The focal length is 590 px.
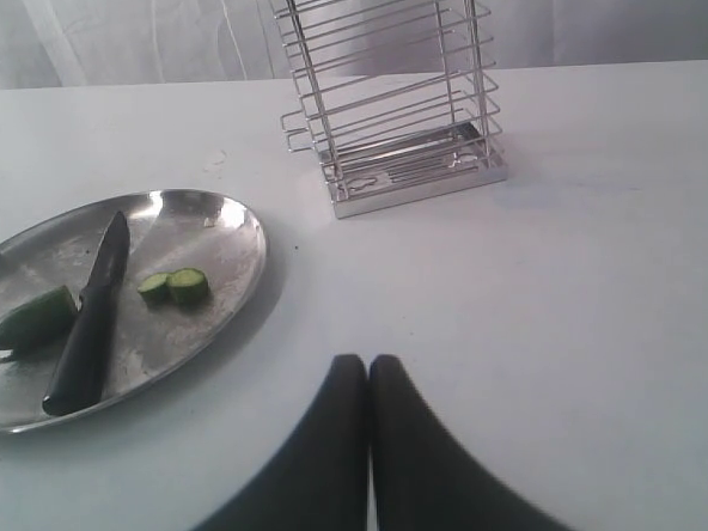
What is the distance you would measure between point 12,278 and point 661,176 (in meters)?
0.523

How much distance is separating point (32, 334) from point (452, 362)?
286 millimetres

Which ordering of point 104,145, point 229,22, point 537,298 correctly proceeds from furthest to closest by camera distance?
point 229,22 > point 104,145 > point 537,298

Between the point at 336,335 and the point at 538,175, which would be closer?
the point at 336,335

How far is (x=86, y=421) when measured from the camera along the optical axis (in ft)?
1.152

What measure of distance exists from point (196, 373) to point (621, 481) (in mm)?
238

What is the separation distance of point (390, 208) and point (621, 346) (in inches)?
8.35

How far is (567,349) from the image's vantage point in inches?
13.05

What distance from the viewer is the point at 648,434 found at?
0.284 m

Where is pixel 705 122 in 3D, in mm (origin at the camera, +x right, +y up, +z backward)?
(302, 123, -507)

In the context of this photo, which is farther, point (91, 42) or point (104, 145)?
point (91, 42)

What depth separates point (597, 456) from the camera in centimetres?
27.9

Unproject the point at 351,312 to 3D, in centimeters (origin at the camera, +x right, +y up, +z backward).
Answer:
(-0.2, -3.1, -38.6)

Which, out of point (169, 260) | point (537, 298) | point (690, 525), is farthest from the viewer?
point (169, 260)

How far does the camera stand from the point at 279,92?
768mm

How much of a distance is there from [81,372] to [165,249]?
145 millimetres

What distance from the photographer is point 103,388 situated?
37.1cm

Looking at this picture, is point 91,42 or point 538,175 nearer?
point 538,175

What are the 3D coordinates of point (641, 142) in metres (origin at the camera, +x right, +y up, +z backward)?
(0.242, 0.104, -0.496)

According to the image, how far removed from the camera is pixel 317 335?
375mm

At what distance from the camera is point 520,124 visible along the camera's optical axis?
0.564 m

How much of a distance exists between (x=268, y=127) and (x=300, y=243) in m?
0.261

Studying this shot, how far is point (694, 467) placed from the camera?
10.56 inches
